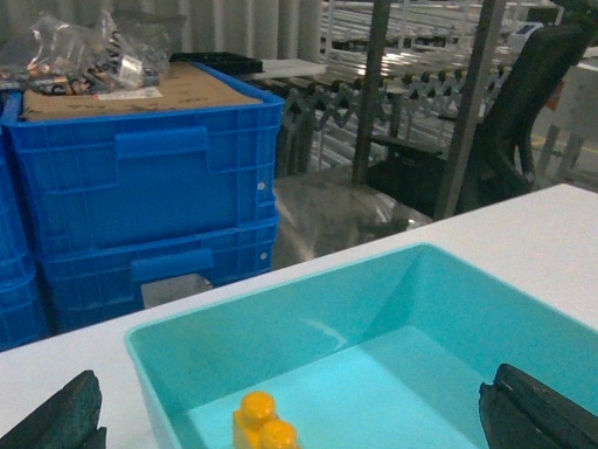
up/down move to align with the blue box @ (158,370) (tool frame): Down by 18.8 centimeters
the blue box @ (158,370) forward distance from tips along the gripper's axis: 20.8 centimeters
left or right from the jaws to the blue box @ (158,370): Left
